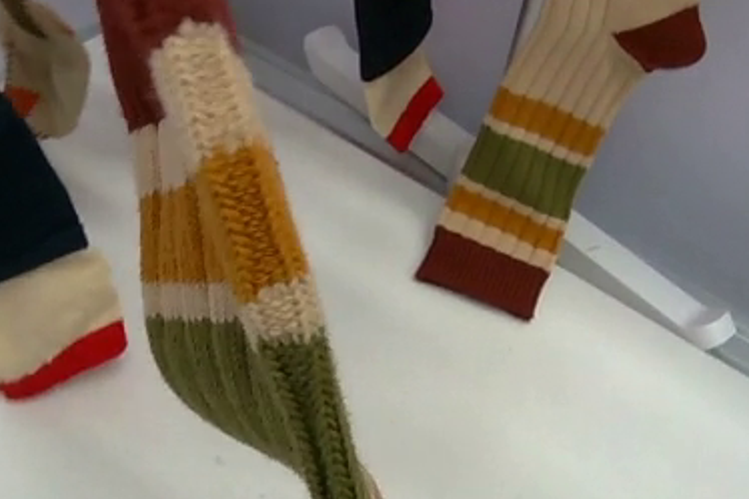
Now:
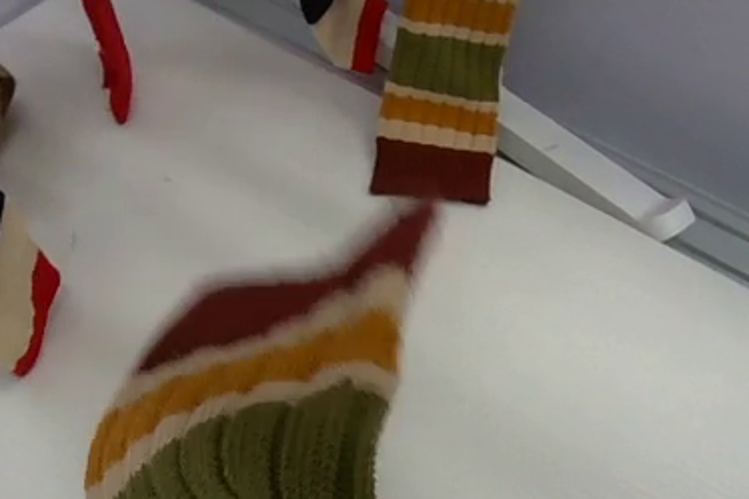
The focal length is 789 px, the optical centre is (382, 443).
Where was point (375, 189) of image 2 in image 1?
[421, 275]
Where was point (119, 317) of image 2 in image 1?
[152, 393]
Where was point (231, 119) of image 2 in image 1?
hidden
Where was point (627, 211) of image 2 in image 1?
[670, 318]
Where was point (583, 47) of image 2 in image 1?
[619, 155]
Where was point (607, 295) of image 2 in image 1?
[658, 402]
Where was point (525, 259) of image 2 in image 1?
[575, 360]
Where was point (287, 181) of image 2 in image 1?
[328, 261]
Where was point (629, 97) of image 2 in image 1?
[661, 207]
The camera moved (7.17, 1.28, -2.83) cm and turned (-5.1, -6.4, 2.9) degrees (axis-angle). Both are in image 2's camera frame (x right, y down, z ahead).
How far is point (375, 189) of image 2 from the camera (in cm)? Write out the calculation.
Match in image 1: (421, 275)
Lens distortion: small
With the camera's turn undone = (421, 275) rotated by (5.1, 6.4, -2.9) degrees = (501, 193)
Disparity in x = 501 − 375 = 126 px
Pixels from centre = 501 − 382 = 119 px
Depth = (focal length × move right − pixels from centre × move ahead) / disparity = (789 × 7.17 − 119 × (-2.83)) / 126 = (5657.13 − (-336.77)) / 126 = 5993.9 / 126 = 47.6 cm
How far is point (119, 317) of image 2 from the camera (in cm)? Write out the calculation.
Match in image 1: (152, 393)
Lens distortion: small
With the camera's turn undone = (152, 393) rotated by (5.1, 6.4, -2.9) degrees = (239, 333)
Disparity in x = 239 − 119 = 120 px
Pixels from centre = 239 − 382 = -143 px
Depth = (focal length × move right − pixels from centre × move ahead) / disparity = (789 × 7.17 − (-143) × (-2.83)) / 120 = (5657.13 − 404.69) / 120 = 5252.44 / 120 = 43.8 cm
